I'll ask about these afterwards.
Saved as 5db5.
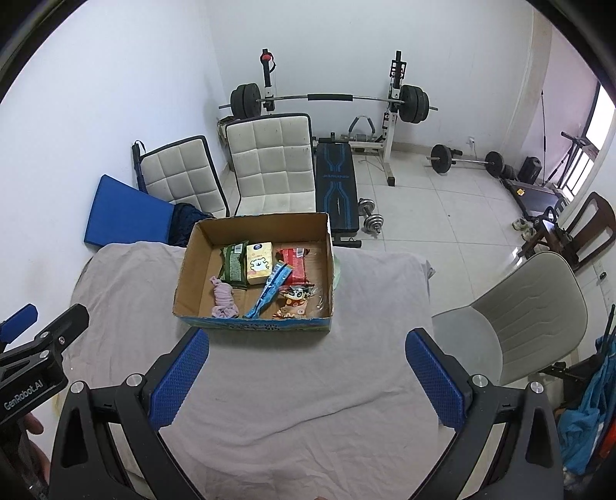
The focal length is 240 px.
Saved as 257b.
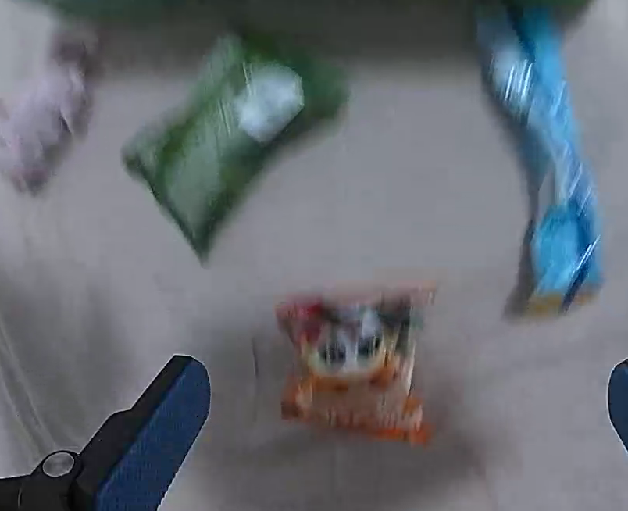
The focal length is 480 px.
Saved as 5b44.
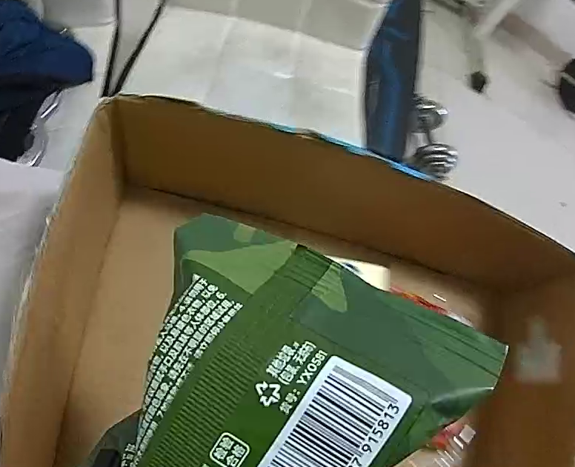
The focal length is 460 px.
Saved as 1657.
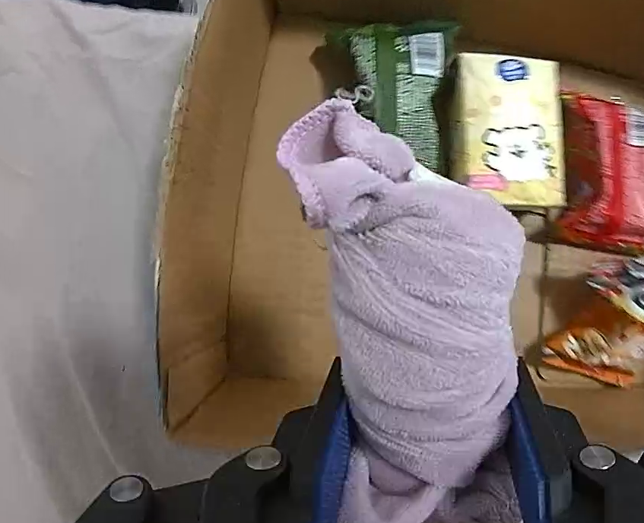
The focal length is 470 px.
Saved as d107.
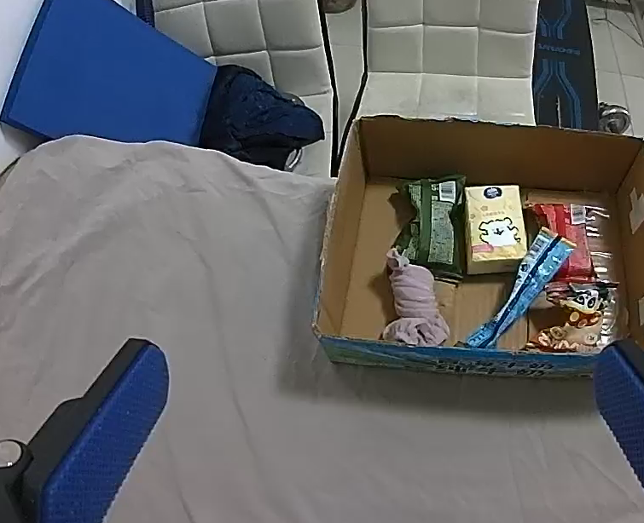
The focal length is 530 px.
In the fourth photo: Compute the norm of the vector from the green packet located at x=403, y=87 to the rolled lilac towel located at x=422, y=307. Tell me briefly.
Looks like 0.202 metres.
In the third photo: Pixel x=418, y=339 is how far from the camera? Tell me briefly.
0.083 metres.
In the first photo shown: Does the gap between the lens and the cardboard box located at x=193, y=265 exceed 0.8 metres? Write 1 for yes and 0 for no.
0
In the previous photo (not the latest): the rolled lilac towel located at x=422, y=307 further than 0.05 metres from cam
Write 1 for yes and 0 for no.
1
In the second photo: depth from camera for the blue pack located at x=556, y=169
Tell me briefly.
0.221 metres from the camera.
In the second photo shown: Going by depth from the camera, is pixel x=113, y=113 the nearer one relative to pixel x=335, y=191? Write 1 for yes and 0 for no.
0
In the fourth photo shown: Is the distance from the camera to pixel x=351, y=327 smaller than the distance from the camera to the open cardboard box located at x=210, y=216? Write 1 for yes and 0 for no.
1
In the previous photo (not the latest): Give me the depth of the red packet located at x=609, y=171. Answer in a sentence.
Its depth is about 0.251 metres.
